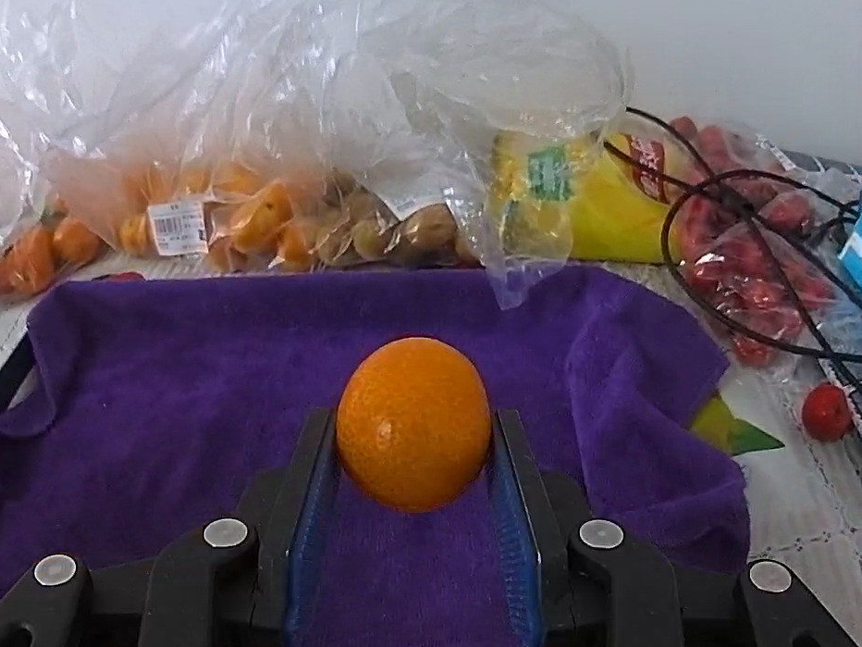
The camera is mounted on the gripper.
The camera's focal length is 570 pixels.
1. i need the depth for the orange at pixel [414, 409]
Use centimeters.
10.4 centimeters
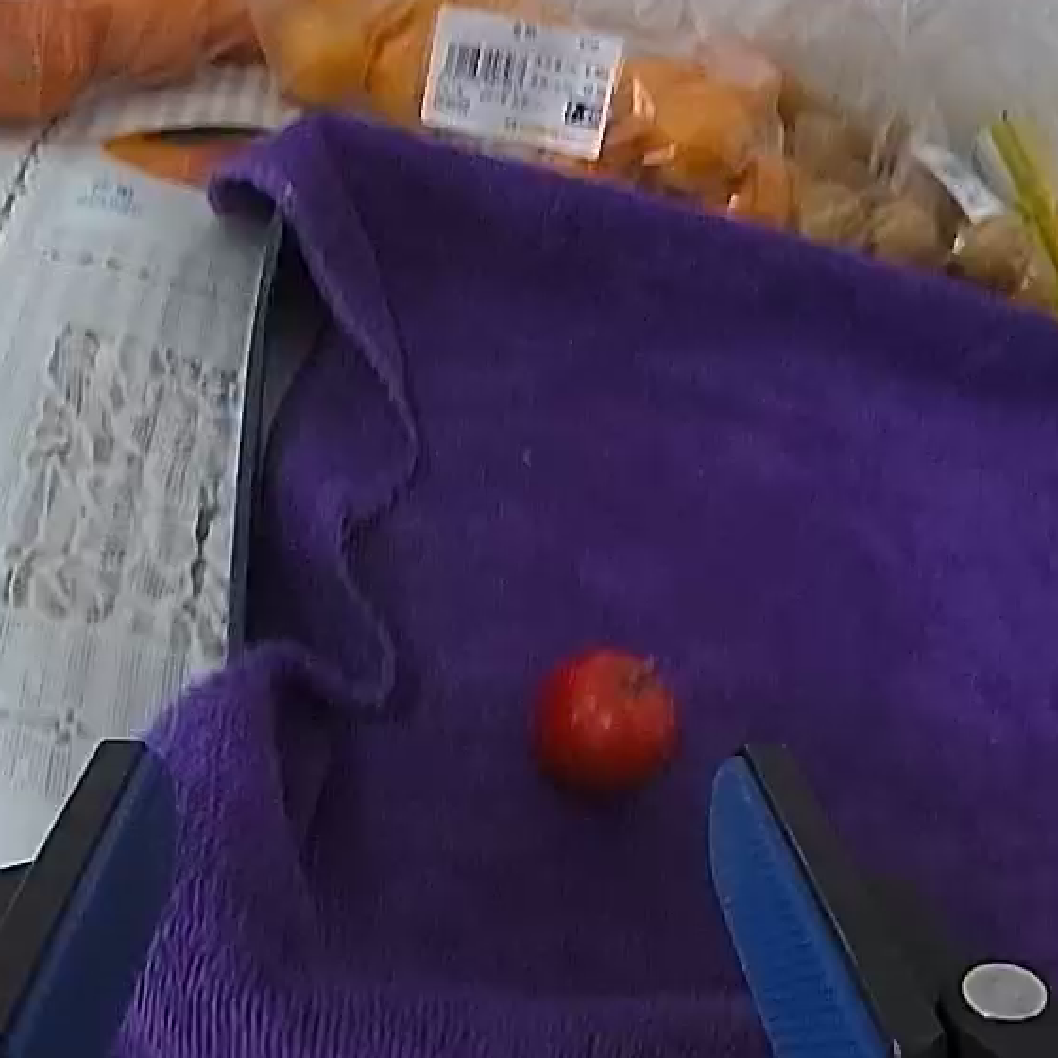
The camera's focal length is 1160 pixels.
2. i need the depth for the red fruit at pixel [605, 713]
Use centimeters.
18.2 centimeters
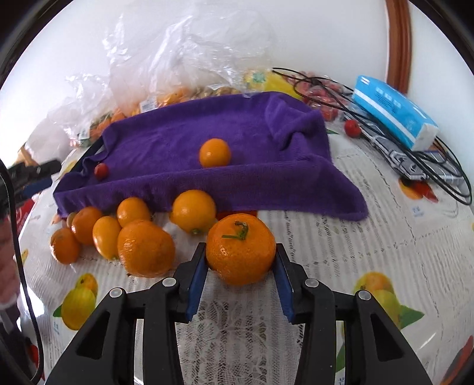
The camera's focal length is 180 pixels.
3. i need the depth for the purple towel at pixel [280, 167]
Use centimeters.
12.9 centimeters
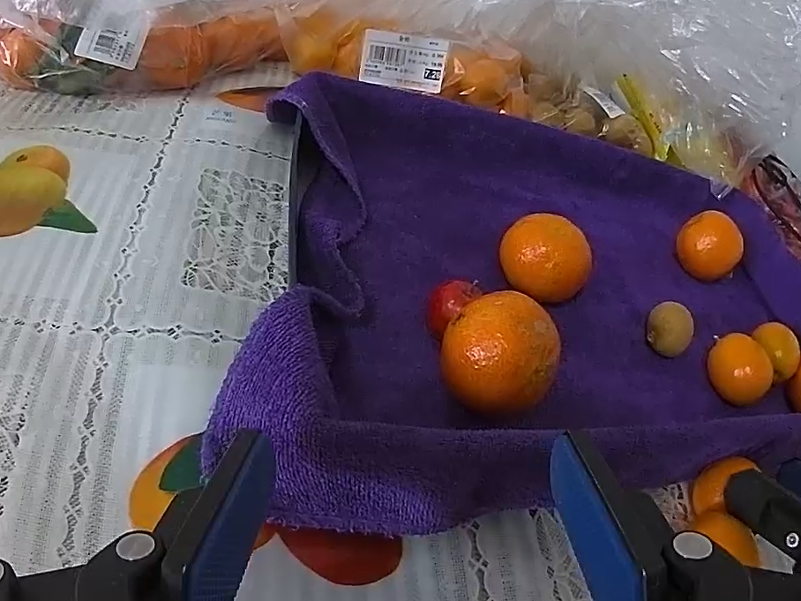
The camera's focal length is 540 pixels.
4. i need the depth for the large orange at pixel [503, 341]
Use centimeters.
16.5 centimeters
